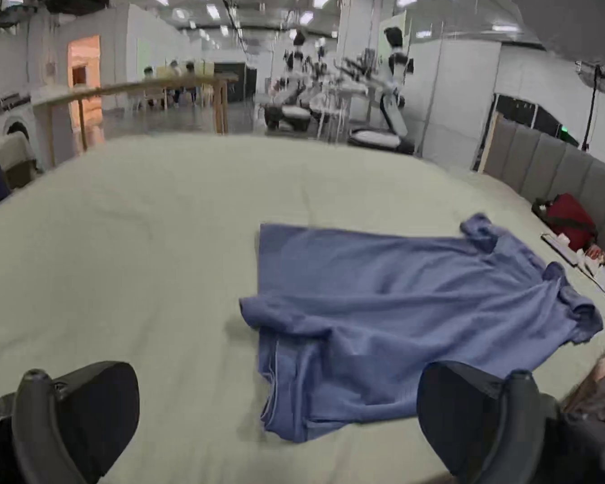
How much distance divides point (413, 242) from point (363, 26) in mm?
6338

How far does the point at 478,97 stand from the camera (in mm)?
2191

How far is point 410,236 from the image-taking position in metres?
0.45

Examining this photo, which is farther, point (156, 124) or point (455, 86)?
point (156, 124)

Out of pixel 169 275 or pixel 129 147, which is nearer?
pixel 169 275

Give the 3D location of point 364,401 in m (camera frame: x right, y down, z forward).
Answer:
(0.057, 0.139, 0.194)

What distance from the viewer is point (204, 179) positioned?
1.812 feet

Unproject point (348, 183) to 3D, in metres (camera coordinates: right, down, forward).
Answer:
(0.120, -0.150, 0.645)

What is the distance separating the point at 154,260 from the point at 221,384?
19.8 cm

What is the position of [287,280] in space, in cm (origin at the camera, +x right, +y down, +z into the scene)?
(-1.7, 4.7, 30.5)

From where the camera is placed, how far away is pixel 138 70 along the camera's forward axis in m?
4.80

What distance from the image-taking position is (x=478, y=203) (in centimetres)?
72.8

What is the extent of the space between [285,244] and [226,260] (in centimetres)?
8.8

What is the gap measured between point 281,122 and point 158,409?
3.90m

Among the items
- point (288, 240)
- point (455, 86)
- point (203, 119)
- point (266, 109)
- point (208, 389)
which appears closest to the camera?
point (208, 389)

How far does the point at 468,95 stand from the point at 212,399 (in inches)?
137.92

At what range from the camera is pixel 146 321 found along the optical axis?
0.22 m

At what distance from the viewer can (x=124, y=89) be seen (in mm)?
1320

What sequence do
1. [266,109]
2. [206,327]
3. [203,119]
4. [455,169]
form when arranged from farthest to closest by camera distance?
1. [203,119]
2. [266,109]
3. [455,169]
4. [206,327]

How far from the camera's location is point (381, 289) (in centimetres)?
31.4

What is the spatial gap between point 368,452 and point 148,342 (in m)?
0.22

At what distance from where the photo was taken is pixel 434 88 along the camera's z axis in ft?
9.31

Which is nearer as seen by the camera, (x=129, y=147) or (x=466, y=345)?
(x=466, y=345)
